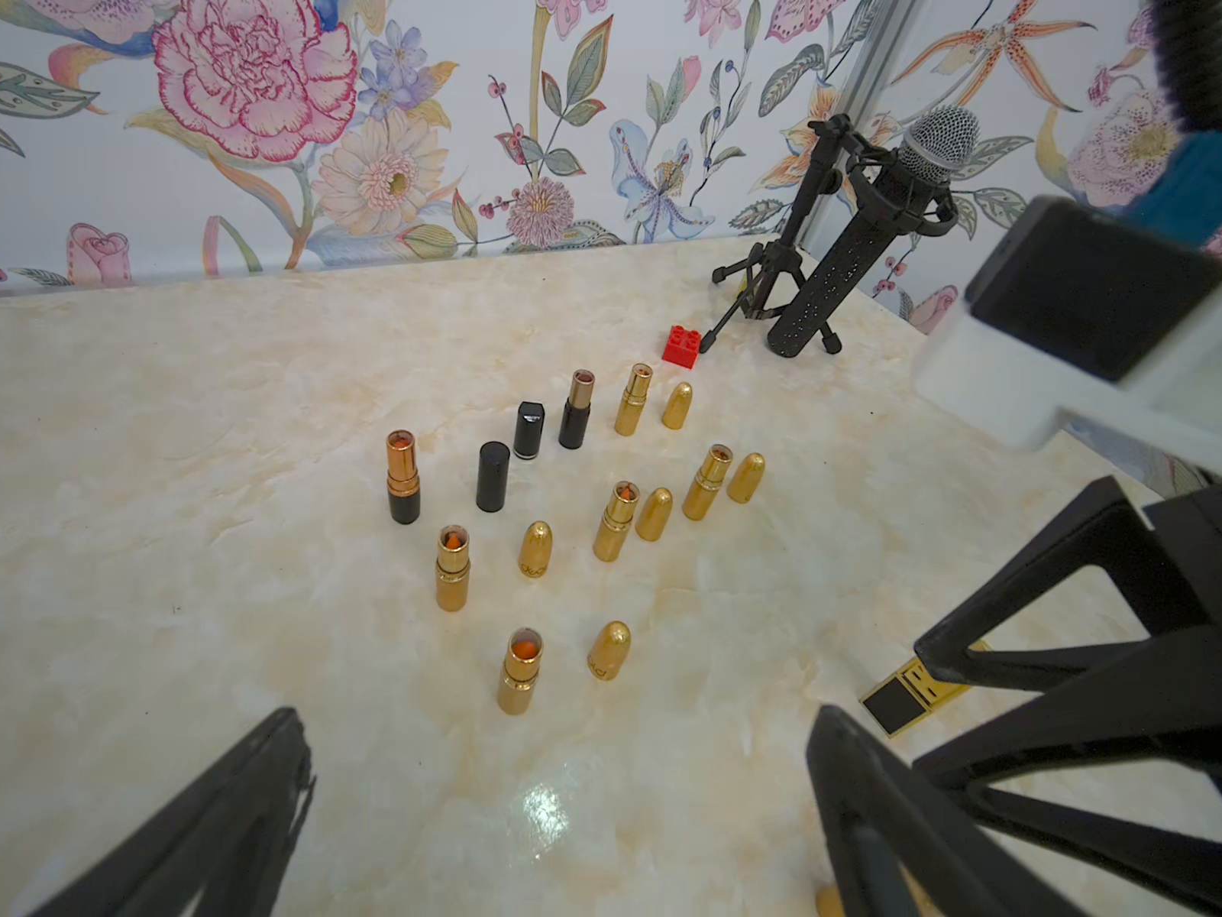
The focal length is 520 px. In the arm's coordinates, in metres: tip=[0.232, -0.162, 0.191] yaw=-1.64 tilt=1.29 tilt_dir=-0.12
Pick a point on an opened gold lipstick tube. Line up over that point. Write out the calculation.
Opened gold lipstick tube: at (519, 671)
Spot straight below the gripper: (490, 904)
Error right in the image ≈ 0.004 m
Error up in the image ≈ 0.074 m
Image right, in the arm's axes = (cos(yaw), sin(yaw)) = (cos(-1.64), sin(-1.64)) = (-0.069, -0.998)
Image up, in the arm's axes = (-sin(yaw), cos(yaw)) = (0.998, -0.069)
Move = error right * image right + error up * image up = 0.004 * (-0.069, -0.998) + 0.074 * (0.998, -0.069) = (0.074, -0.009) m
Goal = tip + move = (0.232, -0.162) + (0.074, -0.009) = (0.306, -0.171) m
Length of the move = sqrt(0.074^2 + (-0.009)^2) = 0.075 m
Already lined up (within 0.02 m)? 0.075 >= 0.02, so no
